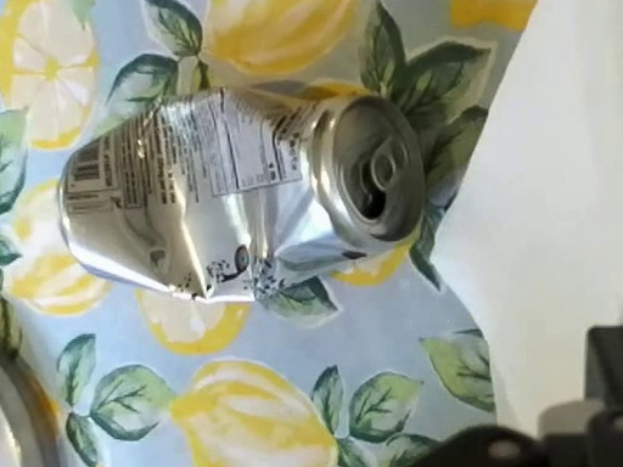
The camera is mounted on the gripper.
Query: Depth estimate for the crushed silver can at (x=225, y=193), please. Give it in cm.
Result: 36.2 centimetres
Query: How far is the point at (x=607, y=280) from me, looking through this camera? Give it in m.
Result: 0.167 metres
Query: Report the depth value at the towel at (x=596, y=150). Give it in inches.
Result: 6.7 inches
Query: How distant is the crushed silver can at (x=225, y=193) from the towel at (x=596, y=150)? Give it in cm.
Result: 21.2 centimetres
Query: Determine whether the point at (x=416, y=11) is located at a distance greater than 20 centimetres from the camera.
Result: Yes
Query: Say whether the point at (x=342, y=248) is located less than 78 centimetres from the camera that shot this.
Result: Yes
